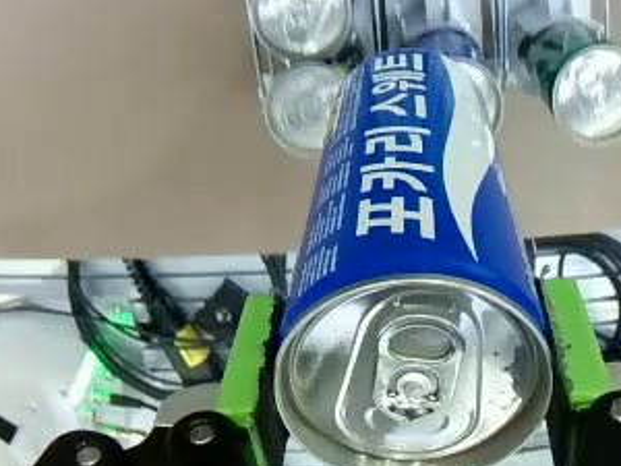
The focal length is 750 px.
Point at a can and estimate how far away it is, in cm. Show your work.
Location: (412, 377)
Edge pixels: (297, 267), (528, 267)
Apparent size = 528 - 297 = 231 px
True size ≈ 4.2 cm
Distance from the camera = focal length * true size / apparent size = 750 * 4.2 / 231 = 13.6 cm
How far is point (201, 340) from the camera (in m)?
0.741
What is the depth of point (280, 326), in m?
0.139
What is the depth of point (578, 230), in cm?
55.3
